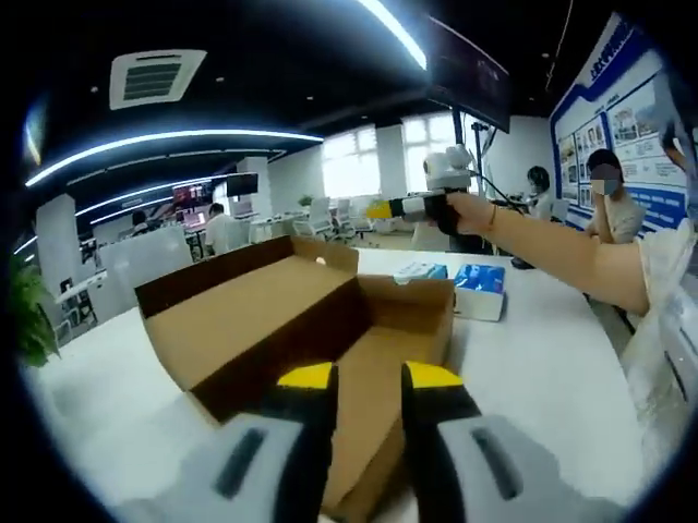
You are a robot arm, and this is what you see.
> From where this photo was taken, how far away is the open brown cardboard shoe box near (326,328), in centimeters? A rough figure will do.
About 29 centimeters.
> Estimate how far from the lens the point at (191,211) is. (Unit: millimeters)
About 2460 millimeters.
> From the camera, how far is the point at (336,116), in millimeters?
About 3687 millimeters.
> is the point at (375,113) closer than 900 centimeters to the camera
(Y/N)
Y.
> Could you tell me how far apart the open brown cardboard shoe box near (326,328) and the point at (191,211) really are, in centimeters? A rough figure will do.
About 331 centimeters.
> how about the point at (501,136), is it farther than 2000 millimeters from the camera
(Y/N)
Y.
